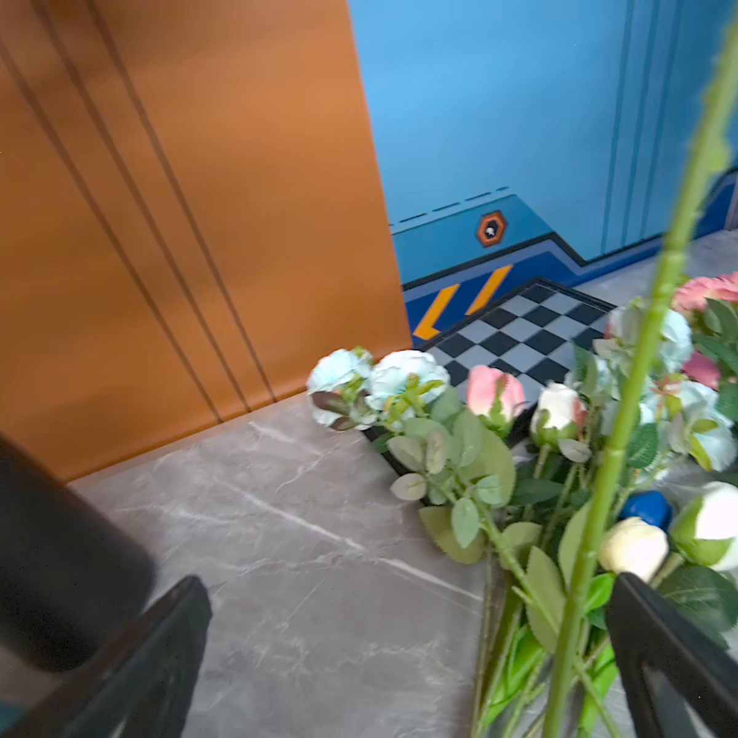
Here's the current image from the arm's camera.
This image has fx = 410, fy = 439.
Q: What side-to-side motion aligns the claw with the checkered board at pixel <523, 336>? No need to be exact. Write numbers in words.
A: Right by thirteen centimetres
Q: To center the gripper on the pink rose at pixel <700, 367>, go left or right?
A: Right
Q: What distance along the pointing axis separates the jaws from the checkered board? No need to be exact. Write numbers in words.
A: Thirty-eight centimetres
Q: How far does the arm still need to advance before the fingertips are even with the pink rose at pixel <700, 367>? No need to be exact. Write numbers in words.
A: Twenty-seven centimetres
